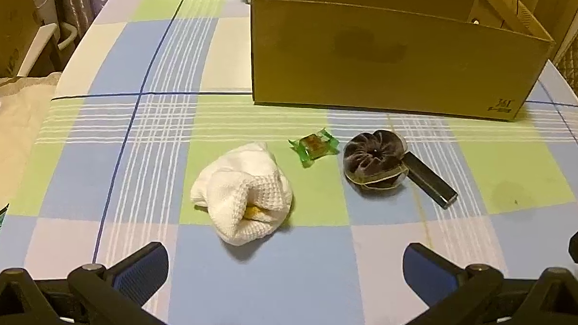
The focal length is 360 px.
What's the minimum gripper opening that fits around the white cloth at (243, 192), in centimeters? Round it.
7cm
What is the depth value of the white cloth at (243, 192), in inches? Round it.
10in
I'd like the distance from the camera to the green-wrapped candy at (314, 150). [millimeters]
346mm
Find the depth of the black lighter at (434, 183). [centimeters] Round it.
33cm
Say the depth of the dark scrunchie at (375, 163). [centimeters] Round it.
31cm
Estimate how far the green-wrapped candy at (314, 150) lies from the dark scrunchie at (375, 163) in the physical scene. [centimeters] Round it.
6cm
